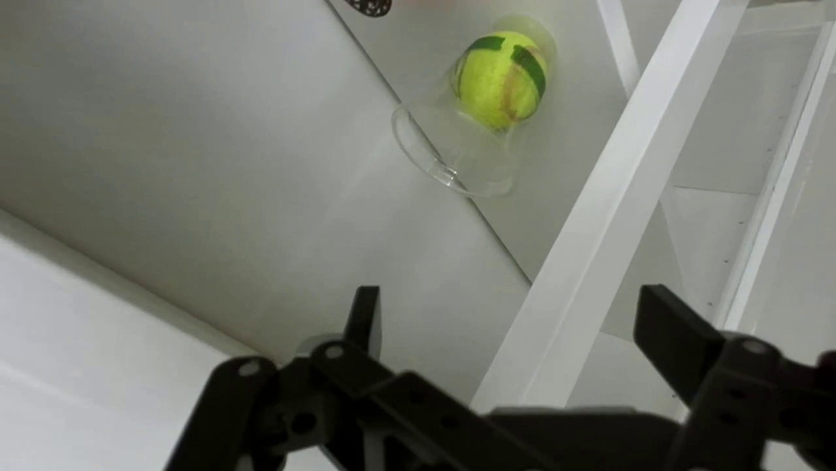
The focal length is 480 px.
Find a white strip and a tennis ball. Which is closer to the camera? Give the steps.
White strip: pixel (535, 368), depth ≈ 23.6 cm
Tennis ball: pixel (498, 77), depth ≈ 30.1 cm
Depths: 23.6 < 30.1
Answer: white strip
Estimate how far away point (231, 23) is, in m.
0.38
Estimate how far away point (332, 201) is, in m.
0.47
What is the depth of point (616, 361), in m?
0.75
